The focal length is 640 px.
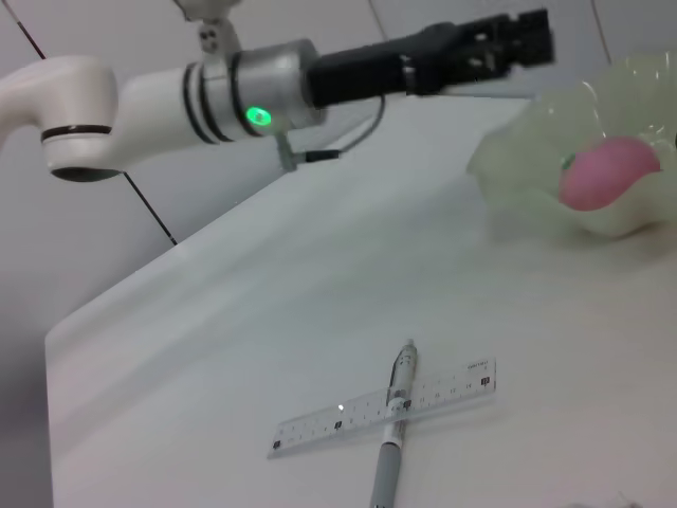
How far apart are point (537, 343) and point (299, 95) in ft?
0.722

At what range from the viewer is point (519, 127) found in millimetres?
546

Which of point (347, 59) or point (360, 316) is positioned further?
point (360, 316)

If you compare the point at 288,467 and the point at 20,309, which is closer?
the point at 288,467

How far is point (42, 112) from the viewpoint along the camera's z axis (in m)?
0.463

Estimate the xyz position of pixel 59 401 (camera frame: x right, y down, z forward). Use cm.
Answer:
(-28.1, 14.3, 63.4)

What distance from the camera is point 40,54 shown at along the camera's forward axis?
0.785 m

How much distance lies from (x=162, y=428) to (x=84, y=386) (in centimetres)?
17.1

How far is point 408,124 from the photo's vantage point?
2.797ft

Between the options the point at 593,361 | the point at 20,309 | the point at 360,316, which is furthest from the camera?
the point at 20,309

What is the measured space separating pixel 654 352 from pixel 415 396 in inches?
5.28

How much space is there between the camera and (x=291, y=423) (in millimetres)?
438

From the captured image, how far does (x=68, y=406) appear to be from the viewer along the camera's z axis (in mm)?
616

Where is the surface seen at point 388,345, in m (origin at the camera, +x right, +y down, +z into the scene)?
(0.031, 0.065, 0.461)

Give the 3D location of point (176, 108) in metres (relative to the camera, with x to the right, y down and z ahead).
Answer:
(-0.117, -0.102, 0.445)

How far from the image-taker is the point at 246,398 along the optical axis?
48.8 cm

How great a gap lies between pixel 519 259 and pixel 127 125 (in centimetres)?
29.9

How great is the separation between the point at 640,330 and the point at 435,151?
404 millimetres

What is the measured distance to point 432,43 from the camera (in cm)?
40.1

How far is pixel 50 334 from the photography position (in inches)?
31.74

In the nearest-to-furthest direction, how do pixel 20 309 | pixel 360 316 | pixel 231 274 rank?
pixel 360 316 → pixel 231 274 → pixel 20 309

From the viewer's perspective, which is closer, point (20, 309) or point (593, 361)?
point (593, 361)

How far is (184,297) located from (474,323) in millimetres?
381
